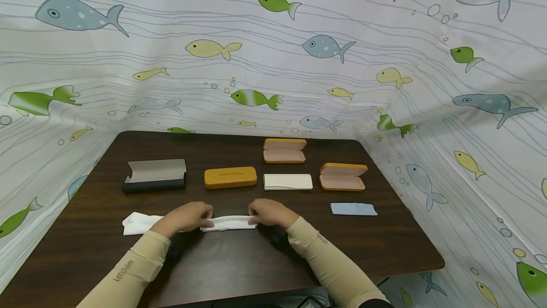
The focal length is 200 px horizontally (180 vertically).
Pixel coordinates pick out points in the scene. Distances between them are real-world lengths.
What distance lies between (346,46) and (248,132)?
1.503ft

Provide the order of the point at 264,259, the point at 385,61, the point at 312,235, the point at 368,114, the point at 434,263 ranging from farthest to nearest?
the point at 368,114 > the point at 385,61 > the point at 434,263 > the point at 264,259 > the point at 312,235

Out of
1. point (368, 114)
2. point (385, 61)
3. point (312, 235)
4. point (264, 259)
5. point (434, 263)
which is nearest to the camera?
point (312, 235)

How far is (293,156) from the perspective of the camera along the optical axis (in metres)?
0.775

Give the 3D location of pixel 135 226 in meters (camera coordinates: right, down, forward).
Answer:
(-0.347, 0.197, 0.485)

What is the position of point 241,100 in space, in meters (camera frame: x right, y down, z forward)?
(-0.119, -0.200, 0.669)

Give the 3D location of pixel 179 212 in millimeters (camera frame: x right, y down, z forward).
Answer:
(-217, 144, 438)

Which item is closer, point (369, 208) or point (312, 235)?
point (312, 235)

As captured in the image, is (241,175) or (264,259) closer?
(264,259)

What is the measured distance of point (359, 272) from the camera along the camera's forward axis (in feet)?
1.361

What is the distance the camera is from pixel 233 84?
0.636 metres

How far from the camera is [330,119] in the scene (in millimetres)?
761

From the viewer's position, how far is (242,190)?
63.1 cm

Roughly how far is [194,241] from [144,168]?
0.310 metres

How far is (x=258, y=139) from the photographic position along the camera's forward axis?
32.67 inches

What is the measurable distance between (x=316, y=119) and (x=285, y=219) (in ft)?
1.502

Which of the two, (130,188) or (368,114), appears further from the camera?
(368,114)

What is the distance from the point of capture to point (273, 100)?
26.69 inches

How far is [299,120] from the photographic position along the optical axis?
2.505ft

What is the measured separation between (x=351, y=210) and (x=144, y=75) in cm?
73.5

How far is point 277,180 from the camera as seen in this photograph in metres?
0.644

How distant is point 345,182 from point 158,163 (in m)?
0.627

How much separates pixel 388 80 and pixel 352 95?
13.3 centimetres
